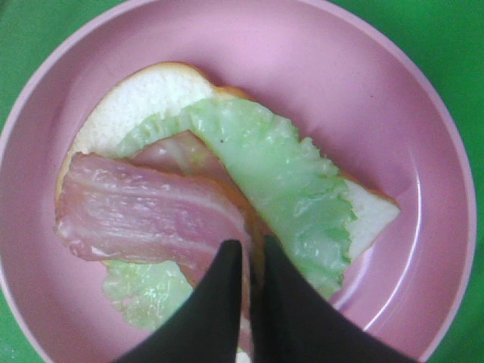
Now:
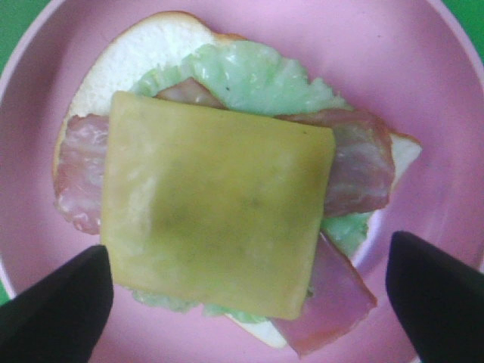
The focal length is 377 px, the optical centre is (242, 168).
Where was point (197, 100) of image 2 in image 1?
[192, 150]
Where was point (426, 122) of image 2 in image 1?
[409, 180]
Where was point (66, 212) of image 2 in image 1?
[64, 236]
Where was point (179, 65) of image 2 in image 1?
[178, 115]
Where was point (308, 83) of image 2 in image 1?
[299, 141]
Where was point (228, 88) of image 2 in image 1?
[222, 141]
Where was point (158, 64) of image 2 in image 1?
[158, 112]
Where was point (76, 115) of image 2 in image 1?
[79, 151]
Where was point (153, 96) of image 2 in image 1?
[153, 142]
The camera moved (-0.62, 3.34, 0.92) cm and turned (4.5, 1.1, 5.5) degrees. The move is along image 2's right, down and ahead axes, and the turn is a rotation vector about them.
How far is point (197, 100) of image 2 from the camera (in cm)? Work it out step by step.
In image 1: (192, 150)
Lens distortion: small
Without the rotation = (192, 150) rotated by (-4.5, -1.1, -5.5) degrees = (185, 185)
Disparity in y = 185 - 100 = 85 px
Pixels from centre = 185 - 168 = 17 px
Depth = (focal length · move down - pixels from centre · move ahead) / disparity = (377 · 3.34 - 17 · 0.92) / 85 = (1259.18 - 15.64) / 85 = 1243.54 / 85 = 14.6 cm
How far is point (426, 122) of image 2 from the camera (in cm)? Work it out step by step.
In image 1: (409, 180)
Lens distortion: small
Without the rotation = (409, 180) rotated by (-4.5, -1.1, -5.5) degrees = (403, 194)
Disparity in y = 194 - 122 = 72 px
Pixels from centre = 194 - 168 = 26 px
Depth = (focal length · move down - pixels from centre · move ahead) / disparity = (377 · 3.34 - 26 · 0.92) / 72 = (1259.18 - 23.92) / 72 = 1235.26 / 72 = 17.2 cm
